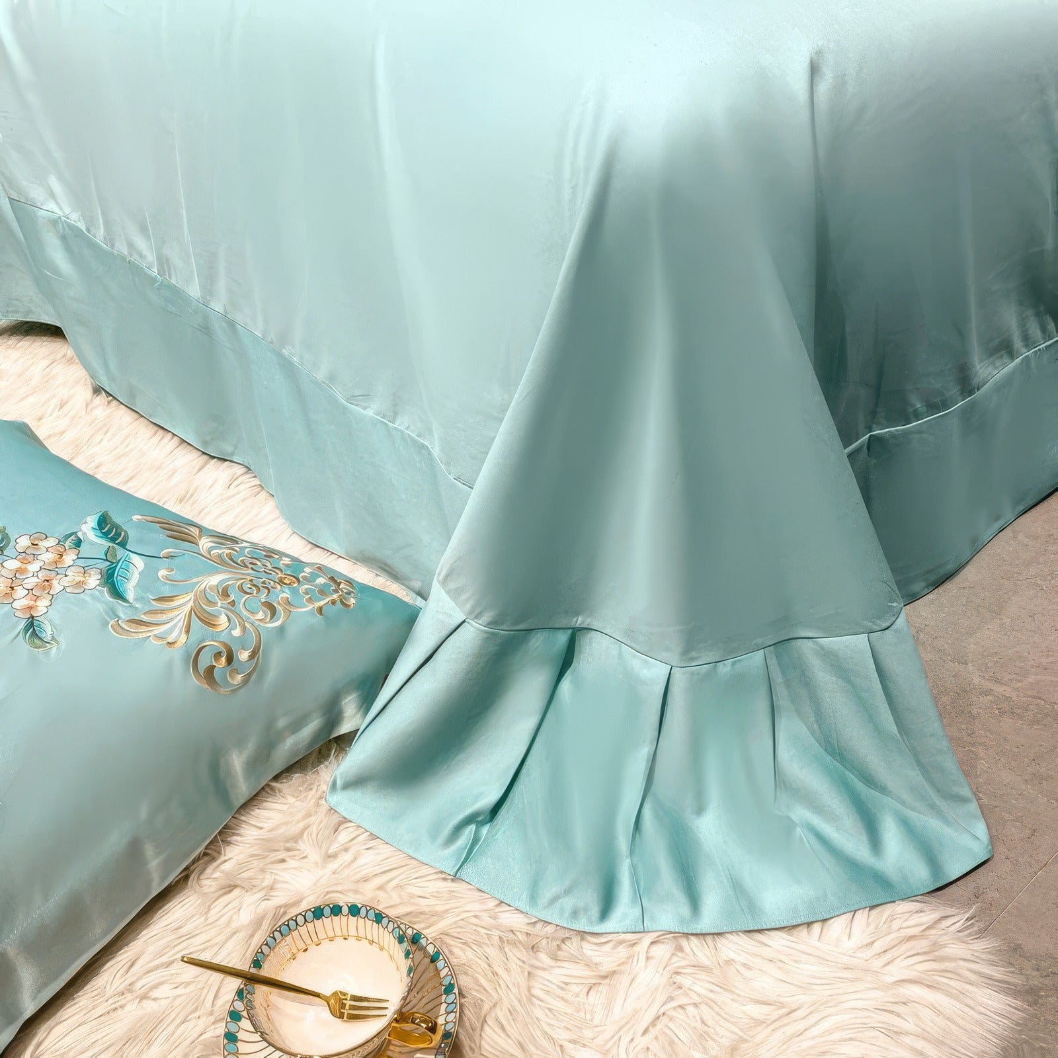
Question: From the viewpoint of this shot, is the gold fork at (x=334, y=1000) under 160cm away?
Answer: yes

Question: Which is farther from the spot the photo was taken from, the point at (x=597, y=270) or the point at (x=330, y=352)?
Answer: The point at (x=330, y=352) is farther.

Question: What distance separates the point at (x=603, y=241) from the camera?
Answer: The point at (x=603, y=241) sits about 100.3cm away.

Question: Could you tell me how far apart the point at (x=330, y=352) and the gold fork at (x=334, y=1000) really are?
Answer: Close to 48.8cm.

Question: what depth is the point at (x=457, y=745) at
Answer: Maybe 115.4cm.

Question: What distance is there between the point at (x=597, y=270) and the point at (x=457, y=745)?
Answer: Roughly 35.3cm in a straight line.

